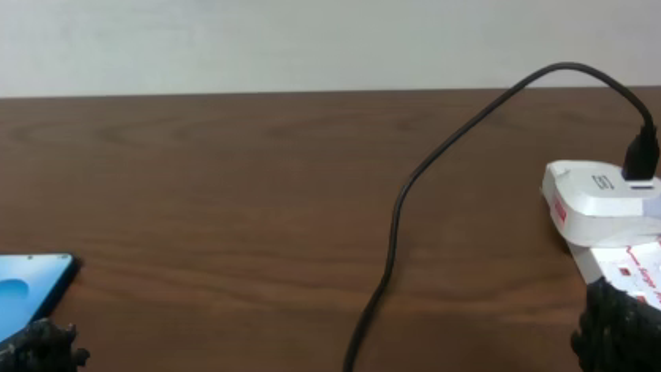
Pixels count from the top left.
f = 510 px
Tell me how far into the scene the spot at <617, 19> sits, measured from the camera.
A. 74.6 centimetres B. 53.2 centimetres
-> B
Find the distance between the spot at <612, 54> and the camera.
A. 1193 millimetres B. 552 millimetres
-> B
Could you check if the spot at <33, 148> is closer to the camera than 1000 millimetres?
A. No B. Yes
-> B
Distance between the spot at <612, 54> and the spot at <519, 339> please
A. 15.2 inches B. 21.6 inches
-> A
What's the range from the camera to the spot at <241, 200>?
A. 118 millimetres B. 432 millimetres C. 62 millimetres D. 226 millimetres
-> B
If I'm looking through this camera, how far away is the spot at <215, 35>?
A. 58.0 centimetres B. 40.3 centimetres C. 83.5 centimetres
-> A
